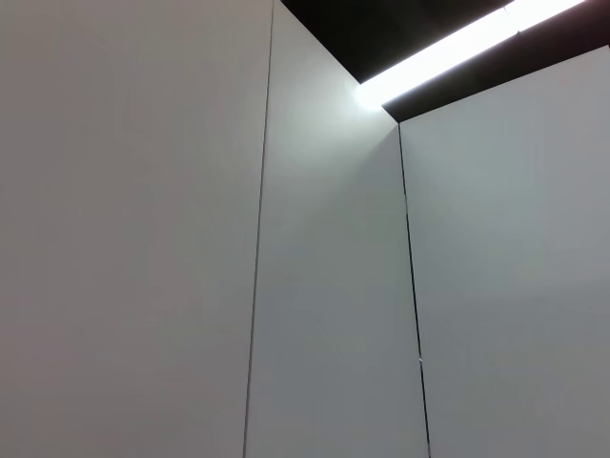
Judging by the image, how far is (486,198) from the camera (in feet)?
3.104

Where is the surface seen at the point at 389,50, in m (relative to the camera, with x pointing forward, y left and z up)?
(2.984, -0.463, 0.928)

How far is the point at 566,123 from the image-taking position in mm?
897

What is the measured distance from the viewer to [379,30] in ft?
9.486

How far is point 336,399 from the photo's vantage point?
0.704 m

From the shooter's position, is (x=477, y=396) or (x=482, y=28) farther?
(x=482, y=28)

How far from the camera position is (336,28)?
9.701 feet

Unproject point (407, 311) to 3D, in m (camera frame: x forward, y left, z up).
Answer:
(0.928, -0.174, -0.128)

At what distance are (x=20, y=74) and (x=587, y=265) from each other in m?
0.728

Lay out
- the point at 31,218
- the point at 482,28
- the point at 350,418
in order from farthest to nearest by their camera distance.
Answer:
the point at 482,28 > the point at 350,418 > the point at 31,218

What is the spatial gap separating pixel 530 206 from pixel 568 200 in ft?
0.180

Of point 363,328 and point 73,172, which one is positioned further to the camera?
point 363,328

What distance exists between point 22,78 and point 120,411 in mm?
280

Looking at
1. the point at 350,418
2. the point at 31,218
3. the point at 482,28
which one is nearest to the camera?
the point at 31,218

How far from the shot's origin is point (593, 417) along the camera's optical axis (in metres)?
0.745

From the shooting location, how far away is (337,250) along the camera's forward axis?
31.53 inches

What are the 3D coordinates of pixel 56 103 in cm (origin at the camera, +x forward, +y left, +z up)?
(49.4, 20.4, 10.8)

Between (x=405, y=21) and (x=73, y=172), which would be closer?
(x=73, y=172)

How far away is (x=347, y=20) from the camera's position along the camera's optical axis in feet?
9.515

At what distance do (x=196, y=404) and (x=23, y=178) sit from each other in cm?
24.2

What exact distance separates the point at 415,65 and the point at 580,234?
208.5 centimetres

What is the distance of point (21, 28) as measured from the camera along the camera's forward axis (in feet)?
1.596

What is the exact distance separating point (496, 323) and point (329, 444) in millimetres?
344
